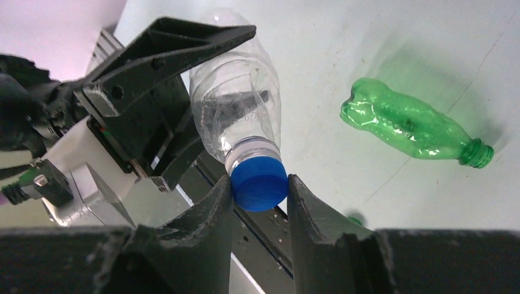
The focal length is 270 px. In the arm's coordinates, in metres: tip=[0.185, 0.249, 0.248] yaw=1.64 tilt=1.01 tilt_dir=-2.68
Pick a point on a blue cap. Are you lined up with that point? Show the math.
Blue cap: at (259, 174)
Going straight down, the gripper lands at: (356, 161)
Error right in the image ≈ 0.010 m (as if seen from straight overhead; perspective puts the point's pixel left of the landing spot)
Error up in the image ≈ 0.004 m
Image right, in the arm's axes = (cos(yaw), sin(yaw)) = (cos(1.64), sin(1.64)) = (-0.069, 0.998)
Image up, in the arm's axes = (-sin(yaw), cos(yaw)) = (-0.998, -0.069)
Move = error right × image right + error up × image up = 0.010 × (-0.069, 0.998) + 0.004 × (-0.998, -0.069) = (-0.005, 0.010) m
Goal = tip + move = (0.185, 0.249) + (-0.005, 0.010) = (0.180, 0.259) m
Length of the move = √((-0.005)² + 0.010²) = 0.011 m
Lined up (within 0.02 m)? 0.011 < 0.02, so yes
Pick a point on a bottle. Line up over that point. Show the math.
Bottle: at (381, 111)
Going straight down, the gripper lands at: (356, 161)
Error right in the image ≈ 0.040 m
Error up in the image ≈ 0.057 m
Image right, in the arm's axes = (cos(yaw), sin(yaw)) = (cos(1.64), sin(1.64)) = (-0.069, 0.998)
Image up, in the arm's axes = (-sin(yaw), cos(yaw)) = (-0.998, -0.069)
Move = error right × image right + error up × image up = 0.040 × (-0.069, 0.998) + 0.057 × (-0.998, -0.069) = (-0.060, 0.036) m
Goal = tip + move = (0.185, 0.249) + (-0.060, 0.036) = (0.125, 0.285) m
Length of the move = √((-0.060)² + 0.036²) = 0.070 m
Lined up already (within 0.02 m)? 0.070 ≥ 0.02, so no
